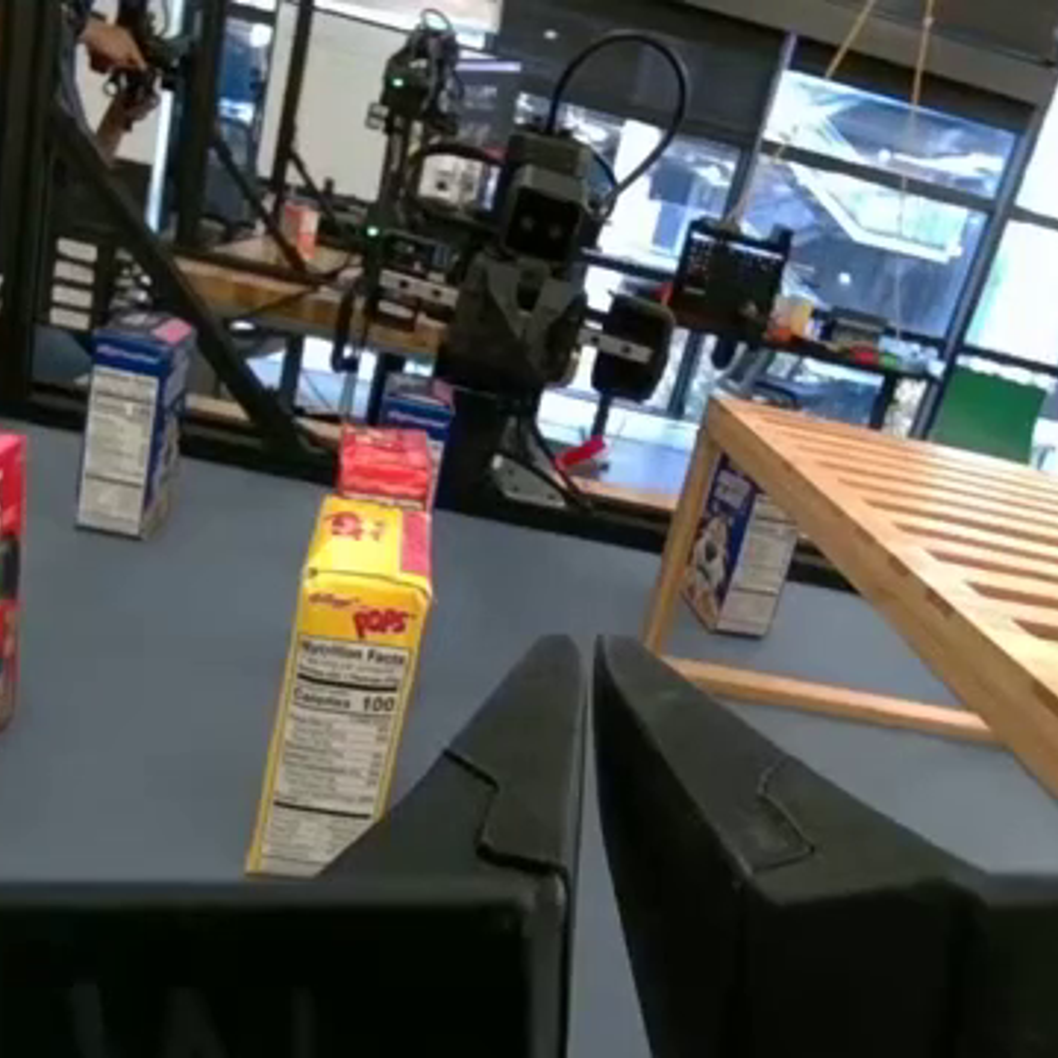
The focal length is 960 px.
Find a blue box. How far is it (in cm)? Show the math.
Position in the image: (145, 342)
Edges: (89, 416), (176, 429)
Apparent size = √((176 − 89)² + (429 − 416)²) = 88 px
Real size ≈ 4.5 cm
Distance = focal length × real size / apparent size = 960 × 4.5 / 88 = 49.1 cm
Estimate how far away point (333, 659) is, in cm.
28.3
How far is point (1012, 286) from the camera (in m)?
3.88
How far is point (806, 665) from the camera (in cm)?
55.7
